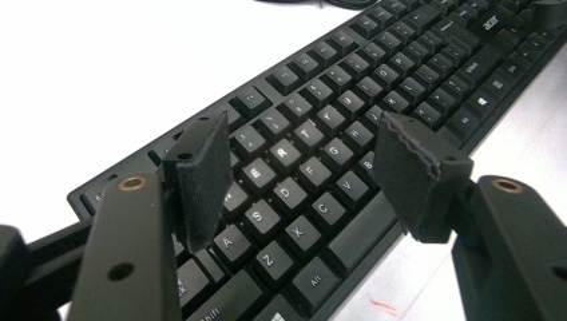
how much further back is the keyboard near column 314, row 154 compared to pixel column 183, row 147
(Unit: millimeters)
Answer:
83
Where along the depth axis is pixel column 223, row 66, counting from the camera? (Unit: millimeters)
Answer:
216
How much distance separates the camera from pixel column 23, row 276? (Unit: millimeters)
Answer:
59
